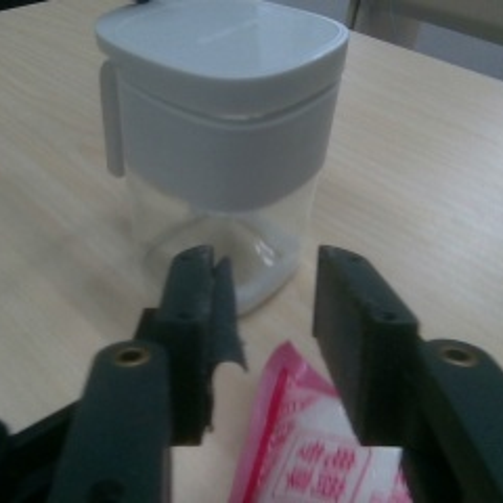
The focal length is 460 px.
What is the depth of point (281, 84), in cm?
14.1
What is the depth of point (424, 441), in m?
0.068
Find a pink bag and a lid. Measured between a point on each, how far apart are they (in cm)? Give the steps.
Pink bag: at (307, 464), depth ≈ 13.4 cm
Lid: at (229, 57), depth ≈ 14.7 cm
Gap across the image ≈ 12.8 cm
Depth gap = 14.7 - 13.4 = 1.3 cm
Total distance = √(gap across the image² + depth gap²) = √(12.8² + 1.3²) = 12.9 cm
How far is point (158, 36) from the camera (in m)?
0.159
